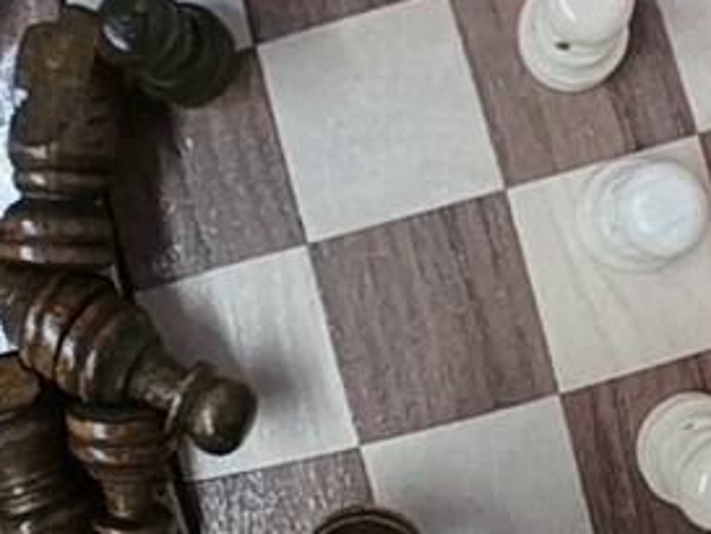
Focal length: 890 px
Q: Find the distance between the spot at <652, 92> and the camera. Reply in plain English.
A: Approximately 0.123 m.
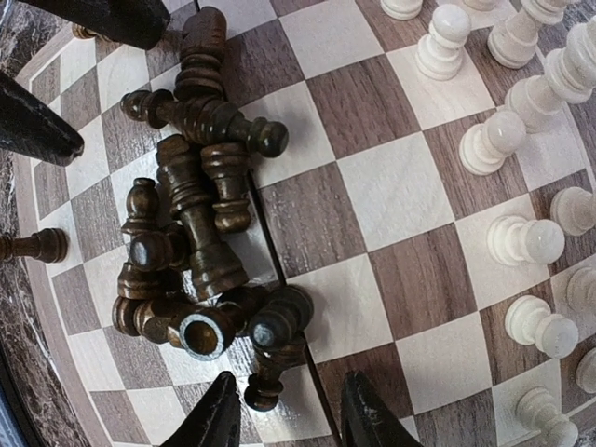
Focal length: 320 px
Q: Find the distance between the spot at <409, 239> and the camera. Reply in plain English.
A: Approximately 0.094 m.
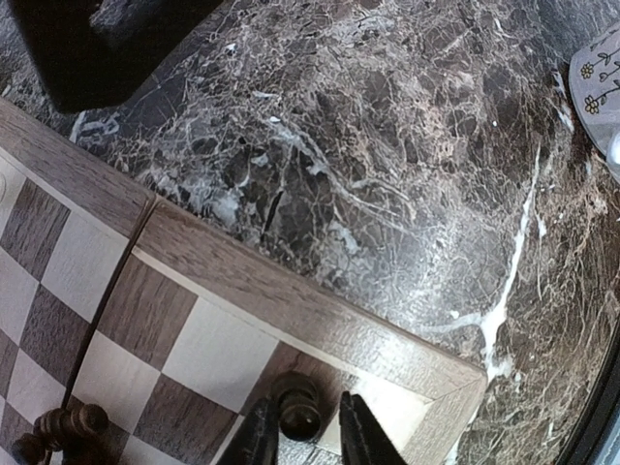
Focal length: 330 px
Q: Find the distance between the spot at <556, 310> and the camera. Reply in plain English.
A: Approximately 0.141 m.
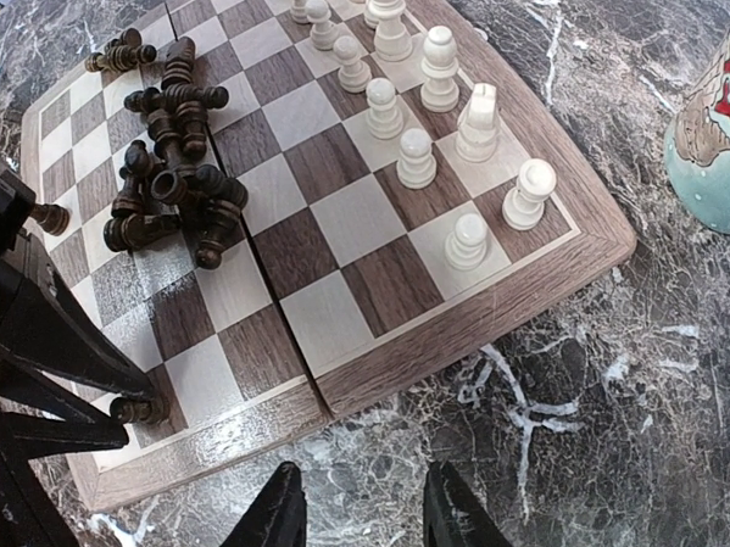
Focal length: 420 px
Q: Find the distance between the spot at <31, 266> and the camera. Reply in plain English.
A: Approximately 0.100 m.
